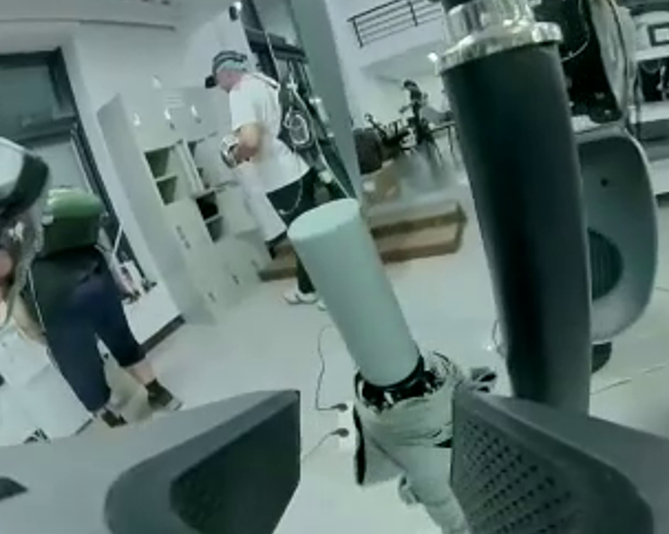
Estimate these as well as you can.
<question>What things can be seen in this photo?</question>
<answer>There are two gripper jaws, a pale cylinder, a thick black post, people, white cabinets with open shelves, brown steps, cables and a railing.</answer>
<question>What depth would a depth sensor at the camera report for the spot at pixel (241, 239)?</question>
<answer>I'd say 315 cm.</answer>
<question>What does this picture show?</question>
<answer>A tilted view past two dark gripper jaws shows a pale cylinder in the middle of a bright white room, with a thick black post on the right and people in the background.</answer>
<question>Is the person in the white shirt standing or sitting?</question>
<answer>The person in the white shirt is standing.</answer>
